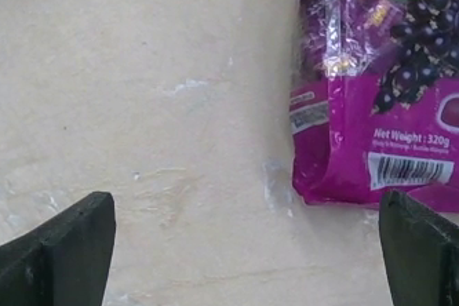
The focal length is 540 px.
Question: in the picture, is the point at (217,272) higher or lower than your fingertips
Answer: lower

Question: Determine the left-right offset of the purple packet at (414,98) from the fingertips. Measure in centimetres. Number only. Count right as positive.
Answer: +9.0

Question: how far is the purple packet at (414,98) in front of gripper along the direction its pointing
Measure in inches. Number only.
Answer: 4.8

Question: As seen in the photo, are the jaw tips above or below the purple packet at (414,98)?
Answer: below

